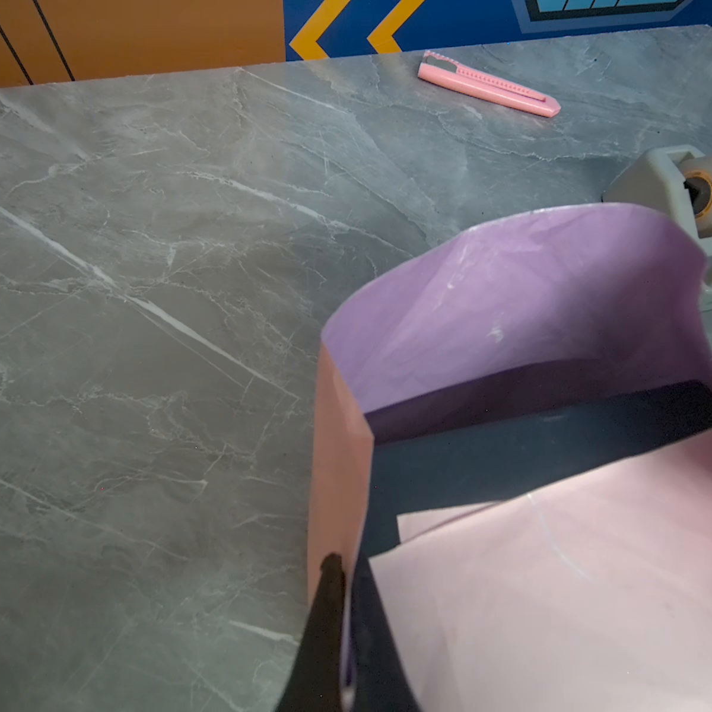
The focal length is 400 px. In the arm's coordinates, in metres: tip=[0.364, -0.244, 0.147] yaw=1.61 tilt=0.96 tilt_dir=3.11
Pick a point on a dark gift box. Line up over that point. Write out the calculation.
Dark gift box: at (501, 455)
Going straight down, the gripper lands at: (317, 578)
Gap right in the picture ≈ 0.046 m
Gap up in the picture ≈ 0.029 m
Picture right, in the arm's axes = (cos(yaw), sin(yaw)) = (cos(1.61), sin(1.61)) = (-0.039, 0.999)
Picture up, in the arm's axes = (-sin(yaw), cos(yaw)) = (-0.999, -0.039)
Move = gap right × picture right + gap up × picture up = 0.046 × (-0.039, 0.999) + 0.029 × (-0.999, -0.039) = (-0.031, 0.045) m
New position = tip + move = (0.364, -0.244) + (-0.031, 0.045) = (0.333, -0.199) m
Distance to move = √((-0.031)² + 0.045²) = 0.055 m
Lined up before moving (within 0.02 m)? 0.055 ≥ 0.02, so no
